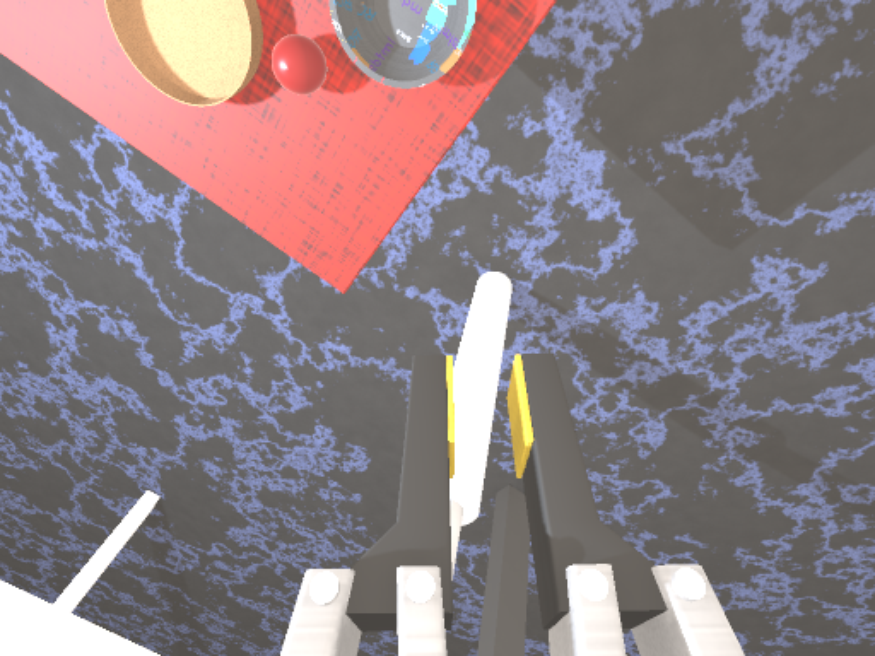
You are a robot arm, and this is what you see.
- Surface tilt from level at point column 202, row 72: 0°
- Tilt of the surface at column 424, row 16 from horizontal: 0°
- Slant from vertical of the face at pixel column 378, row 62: 33°
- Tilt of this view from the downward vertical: 37°
